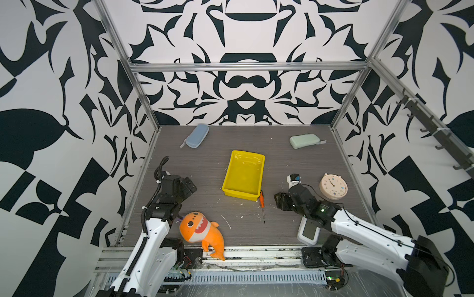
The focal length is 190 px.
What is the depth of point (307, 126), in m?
1.280
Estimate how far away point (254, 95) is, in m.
1.113
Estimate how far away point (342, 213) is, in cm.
55.9
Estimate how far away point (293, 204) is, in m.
0.700
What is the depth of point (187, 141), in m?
1.125
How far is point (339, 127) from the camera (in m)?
1.247
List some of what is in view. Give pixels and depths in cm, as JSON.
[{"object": "blue zipper case", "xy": [195, 138], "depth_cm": 113.9}, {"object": "yellow plastic bin", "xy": [243, 180], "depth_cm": 97.9}, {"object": "orange shark plush toy", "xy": [194, 228], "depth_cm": 74.6}, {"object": "pink alarm clock", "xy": [333, 186], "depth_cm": 93.0}]
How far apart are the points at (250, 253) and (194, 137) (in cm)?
69.1
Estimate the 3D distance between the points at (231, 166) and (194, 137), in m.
0.337
